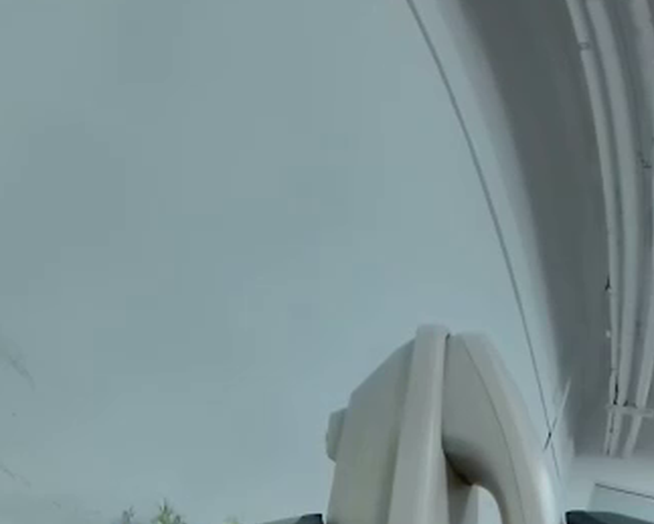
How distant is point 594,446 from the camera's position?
1765mm

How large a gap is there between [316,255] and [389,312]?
20.7 cm

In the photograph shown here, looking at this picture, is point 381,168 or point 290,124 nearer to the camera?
point 290,124

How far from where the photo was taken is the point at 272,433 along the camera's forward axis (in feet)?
1.551

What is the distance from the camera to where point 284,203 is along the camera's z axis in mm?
556

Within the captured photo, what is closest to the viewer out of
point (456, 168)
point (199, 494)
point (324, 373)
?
point (199, 494)

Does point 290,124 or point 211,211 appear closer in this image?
point 211,211

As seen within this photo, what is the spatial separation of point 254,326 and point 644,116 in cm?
172.1

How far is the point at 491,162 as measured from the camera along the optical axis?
3.392ft

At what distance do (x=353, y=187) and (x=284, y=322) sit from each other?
30.0 centimetres

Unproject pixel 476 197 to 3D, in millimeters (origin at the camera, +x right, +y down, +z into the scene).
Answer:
(468, -237, 955)

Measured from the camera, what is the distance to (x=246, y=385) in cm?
47.0

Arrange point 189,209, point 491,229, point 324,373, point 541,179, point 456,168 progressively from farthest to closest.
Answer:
point 541,179 → point 491,229 → point 456,168 → point 324,373 → point 189,209

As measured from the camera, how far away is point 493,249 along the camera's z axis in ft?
3.268

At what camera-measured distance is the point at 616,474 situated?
142.0 centimetres

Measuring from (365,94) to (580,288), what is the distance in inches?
84.92

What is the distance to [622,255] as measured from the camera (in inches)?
43.63

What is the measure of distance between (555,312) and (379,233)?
4.804ft

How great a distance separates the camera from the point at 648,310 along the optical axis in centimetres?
105.9

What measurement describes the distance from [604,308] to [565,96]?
1629mm

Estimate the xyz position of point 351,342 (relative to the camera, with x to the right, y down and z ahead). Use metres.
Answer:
(0.042, 0.155, 0.593)

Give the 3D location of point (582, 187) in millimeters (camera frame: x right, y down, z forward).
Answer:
(1700, -675, 1741)
